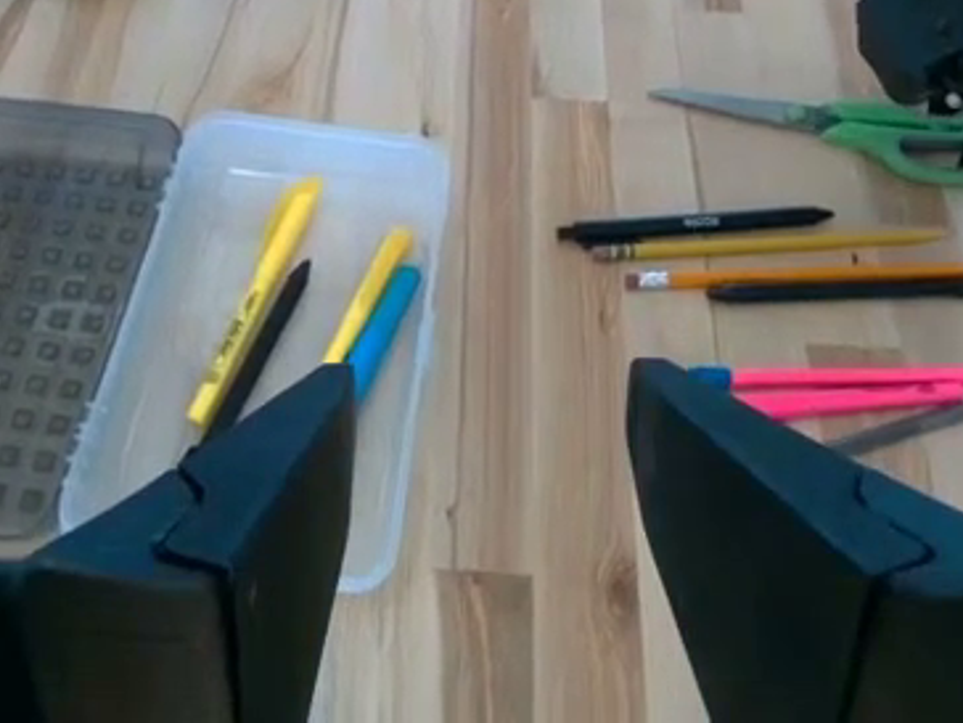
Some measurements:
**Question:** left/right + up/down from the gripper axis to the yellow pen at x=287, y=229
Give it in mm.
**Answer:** Left 77 millimeters, down 79 millimeters

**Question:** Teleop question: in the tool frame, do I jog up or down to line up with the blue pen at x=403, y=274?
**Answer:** Down

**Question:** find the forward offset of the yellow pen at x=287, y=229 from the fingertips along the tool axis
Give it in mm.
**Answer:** 311 millimeters

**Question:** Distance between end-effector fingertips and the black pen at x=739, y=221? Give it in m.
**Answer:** 0.368 meters

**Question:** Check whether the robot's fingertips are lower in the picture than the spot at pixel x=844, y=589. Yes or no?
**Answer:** No

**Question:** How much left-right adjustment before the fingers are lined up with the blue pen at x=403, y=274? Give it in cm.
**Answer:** Left 1.9 centimeters

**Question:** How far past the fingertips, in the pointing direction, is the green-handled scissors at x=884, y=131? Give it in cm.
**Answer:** 36.9 centimeters

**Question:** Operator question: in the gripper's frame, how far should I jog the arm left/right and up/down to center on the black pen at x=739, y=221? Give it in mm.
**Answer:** Right 154 millimeters, down 79 millimeters

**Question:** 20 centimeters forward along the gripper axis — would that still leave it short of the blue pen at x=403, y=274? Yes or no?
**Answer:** Yes

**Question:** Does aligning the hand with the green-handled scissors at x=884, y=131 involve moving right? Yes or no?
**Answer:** Yes

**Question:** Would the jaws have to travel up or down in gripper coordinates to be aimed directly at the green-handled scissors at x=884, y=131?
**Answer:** Down

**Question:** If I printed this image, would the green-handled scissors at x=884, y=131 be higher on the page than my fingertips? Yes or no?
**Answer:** Yes

